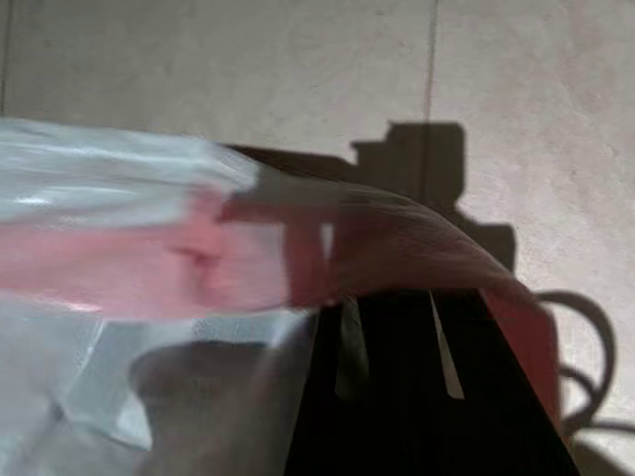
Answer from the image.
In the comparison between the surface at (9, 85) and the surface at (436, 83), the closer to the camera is the surface at (436, 83).
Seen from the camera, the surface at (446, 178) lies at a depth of 36.1 cm.
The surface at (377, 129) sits 36.9 cm from the camera.
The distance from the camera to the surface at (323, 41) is 37.5 cm.
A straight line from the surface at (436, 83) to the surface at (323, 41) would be 7.7 cm long.
